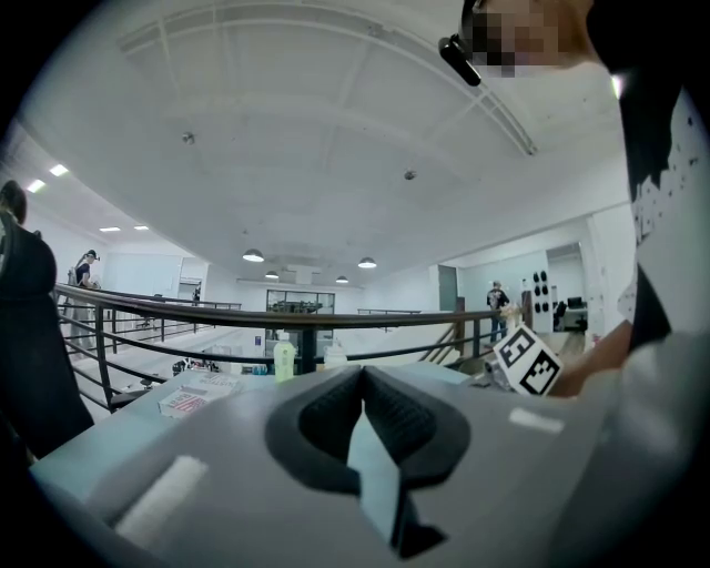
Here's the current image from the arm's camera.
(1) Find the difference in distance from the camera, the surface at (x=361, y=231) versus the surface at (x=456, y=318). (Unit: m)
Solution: 4.07 m
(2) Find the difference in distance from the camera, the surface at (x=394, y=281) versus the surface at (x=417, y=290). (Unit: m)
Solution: 0.82 m
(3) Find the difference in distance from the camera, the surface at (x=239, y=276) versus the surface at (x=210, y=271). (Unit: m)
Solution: 1.62 m
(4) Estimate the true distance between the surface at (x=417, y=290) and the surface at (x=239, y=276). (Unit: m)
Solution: 6.84 m
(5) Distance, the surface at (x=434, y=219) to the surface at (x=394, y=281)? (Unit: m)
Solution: 2.54 m
